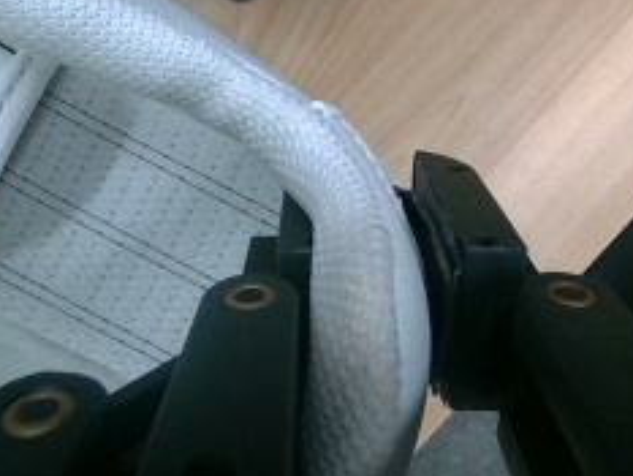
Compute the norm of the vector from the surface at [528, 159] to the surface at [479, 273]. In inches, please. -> 11.1
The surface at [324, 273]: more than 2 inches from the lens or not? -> yes
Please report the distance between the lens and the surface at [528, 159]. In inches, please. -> 13.4
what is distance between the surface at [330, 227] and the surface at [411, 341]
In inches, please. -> 0.8
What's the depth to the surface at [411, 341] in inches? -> 3.1
